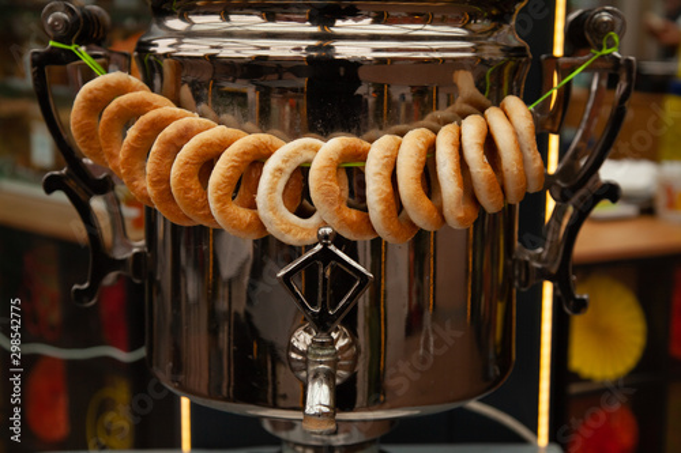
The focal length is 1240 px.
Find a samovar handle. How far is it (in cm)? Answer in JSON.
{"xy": [579, 154], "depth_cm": 96.0}
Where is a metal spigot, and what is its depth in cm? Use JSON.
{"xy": [323, 331], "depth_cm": 83.9}
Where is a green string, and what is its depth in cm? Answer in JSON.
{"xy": [586, 64], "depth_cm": 92.4}
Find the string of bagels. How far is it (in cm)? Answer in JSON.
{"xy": [275, 178], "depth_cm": 81.7}
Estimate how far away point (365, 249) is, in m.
0.862
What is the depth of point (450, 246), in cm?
88.6
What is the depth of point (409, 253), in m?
0.872
